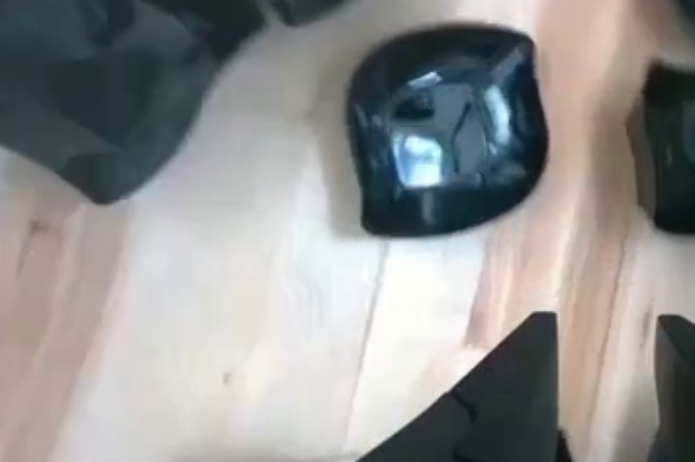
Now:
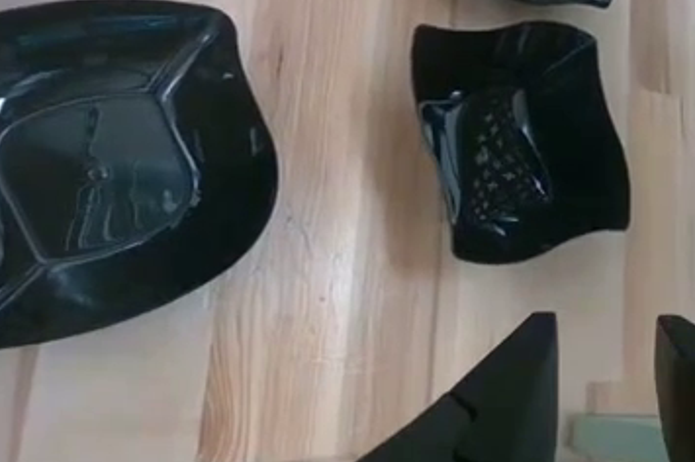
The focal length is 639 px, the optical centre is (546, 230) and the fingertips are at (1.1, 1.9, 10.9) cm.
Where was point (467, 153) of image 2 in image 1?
[663, 155]
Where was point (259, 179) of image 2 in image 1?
[536, 151]
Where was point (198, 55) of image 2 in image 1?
[515, 66]
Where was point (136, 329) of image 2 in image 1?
[444, 244]
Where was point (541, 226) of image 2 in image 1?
out of view
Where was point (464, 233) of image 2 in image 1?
[656, 210]
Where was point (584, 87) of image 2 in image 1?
out of view
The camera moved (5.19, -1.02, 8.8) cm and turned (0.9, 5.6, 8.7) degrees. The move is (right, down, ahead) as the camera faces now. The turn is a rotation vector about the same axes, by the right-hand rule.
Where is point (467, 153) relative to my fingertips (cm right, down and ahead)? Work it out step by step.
Match in image 1: (663, 155)
Lens distortion: small
With the camera's turn undone = (663, 155) rotated by (-0.9, -5.6, -8.7) degrees = (588, 154)
Disparity in x = 588 - 467 = 121 px
Pixels from centre = 588 - 546 = 42 px
Depth = (focal length * move right - pixels from centre * move ahead) / disparity = (639 * 5.19 - 42 * 8.8) / 121 = (3316.41 - 369.6) / 121 = 2946.81 / 121 = 24.4 cm
Right of the camera = (x - centre x) * depth / focal length = (467 - 546) * 24.4 / 639 = -3.0 cm
Down from the camera = (y - centre y) * depth / focal length = (153 - 230) * 24.4 / 639 = -2.9 cm
Offset = (right, down, depth) - fingertips = (-3.0, -2.9, 24.4) - (1.1, 1.9, 10.9) = (-4.1, -4.8, 13.5) cm
Between the fingers? no
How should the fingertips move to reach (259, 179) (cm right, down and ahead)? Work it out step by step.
Match in image 1: (536, 151)
Lens distortion: small
With the camera's turn undone = (536, 151) rotated by (-0.9, -5.6, -8.7) degrees = (462, 168)
Disparity in x = 462 - 259 = 203 px
Pixels from centre = 462 - 546 = -84 px
Depth = (focal length * move right - pixels from centre * move ahead) / disparity = (639 * 5.19 - (-84) * 8.8) / 203 = (3316.41 - (-739.2)) / 203 = 4055.61 / 203 = 20.0 cm
Right of the camera = (x - centre x) * depth / focal length = (259 - 546) * 20.0 / 639 = -9.0 cm
Down from the camera = (y - centre y) * depth / focal length = (179 - 230) * 20.0 / 639 = -1.6 cm
Offset = (right, down, depth) - fingertips = (-9.0, -1.6, 20.0) - (1.1, 1.9, 10.9) = (-10.1, -3.5, 9.1) cm
Between the fingers? no
